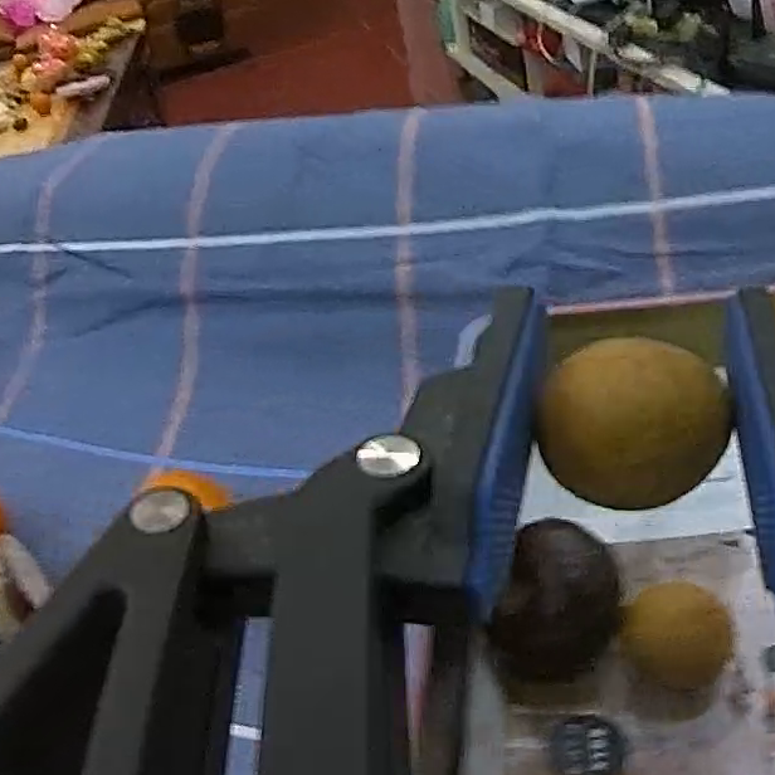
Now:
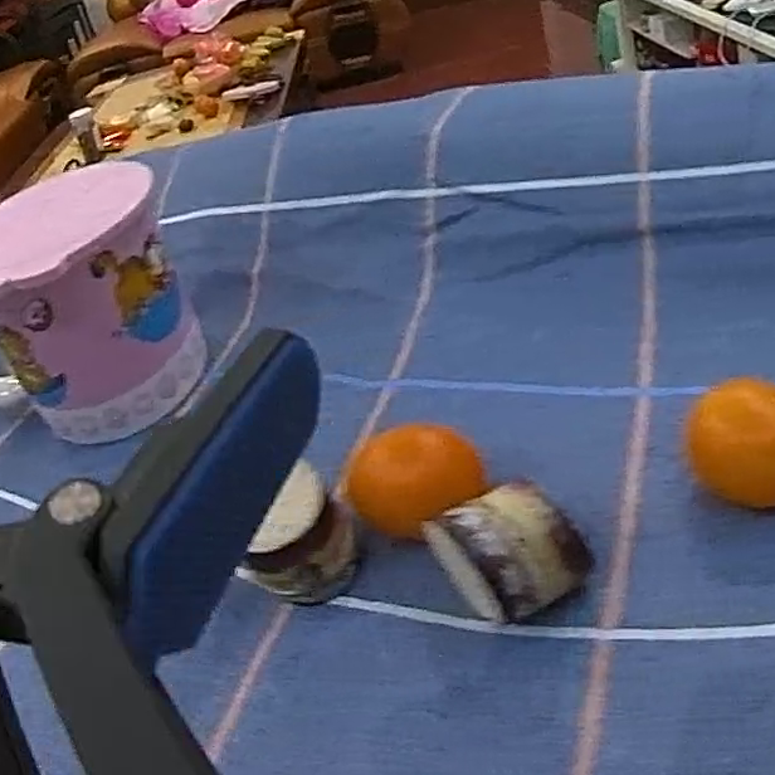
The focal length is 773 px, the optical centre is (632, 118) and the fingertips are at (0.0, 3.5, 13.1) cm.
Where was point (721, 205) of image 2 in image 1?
[258, 275]
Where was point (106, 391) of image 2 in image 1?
out of view
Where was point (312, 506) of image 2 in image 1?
out of view
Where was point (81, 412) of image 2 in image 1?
out of view
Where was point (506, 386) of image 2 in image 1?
[68, 442]
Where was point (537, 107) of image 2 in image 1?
[138, 163]
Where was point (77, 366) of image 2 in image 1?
out of view
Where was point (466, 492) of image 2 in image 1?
out of view
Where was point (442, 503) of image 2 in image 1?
out of view
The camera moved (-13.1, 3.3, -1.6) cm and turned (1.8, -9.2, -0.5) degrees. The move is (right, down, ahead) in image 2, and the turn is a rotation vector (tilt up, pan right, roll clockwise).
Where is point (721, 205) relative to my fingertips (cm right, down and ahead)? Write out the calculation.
Match in image 1: (258, 275)
Lens distortion: too large to triangulate
Estimated depth ≈ 28.9 cm
Right of the camera = (x − centre x) × depth ÷ focal length = (721 − 632) × 28.9 ÷ 773 = 3.3 cm
Down from the camera = (y − centre y) × depth ÷ focal length = (205 − 118) × 28.9 ÷ 773 = 3.3 cm
Offset = (right, down, depth) − fingertips = (3.3, 3.3, 28.9) − (0.0, 3.5, 13.1) = (3.3, -0.2, 15.8) cm
Between the fingers? no
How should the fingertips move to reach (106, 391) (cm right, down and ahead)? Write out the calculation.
Match in image 1: out of view, so can't triangulate
Estimated depth ≈ 22.6 cm
Right of the camera ≈ -19.7 cm
Down from the camera ≈ 10.2 cm
Offset = (right, down, depth) − fingertips = (-19.7, 10.2, 22.6) − (0.0, 3.5, 13.1) = (-19.7, 6.7, 9.5) cm
Between the fingers? no
